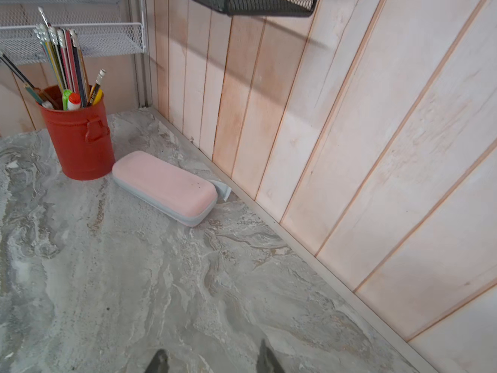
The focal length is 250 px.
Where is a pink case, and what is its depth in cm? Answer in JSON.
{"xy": [175, 190], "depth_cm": 37.7}
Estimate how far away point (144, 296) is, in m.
0.307
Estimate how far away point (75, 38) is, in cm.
36.5
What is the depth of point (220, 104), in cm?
46.6
